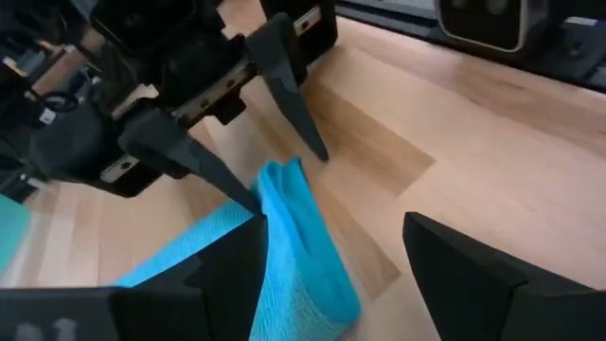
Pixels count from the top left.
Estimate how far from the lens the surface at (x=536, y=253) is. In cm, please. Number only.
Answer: 8.4
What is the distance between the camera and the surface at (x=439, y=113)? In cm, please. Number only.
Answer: 12.2
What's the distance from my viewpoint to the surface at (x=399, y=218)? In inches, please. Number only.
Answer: 4.3
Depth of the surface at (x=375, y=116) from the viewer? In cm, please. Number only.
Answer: 14.0
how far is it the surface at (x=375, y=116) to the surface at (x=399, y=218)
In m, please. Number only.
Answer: 0.052
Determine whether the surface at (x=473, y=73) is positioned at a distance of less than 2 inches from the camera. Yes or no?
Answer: no
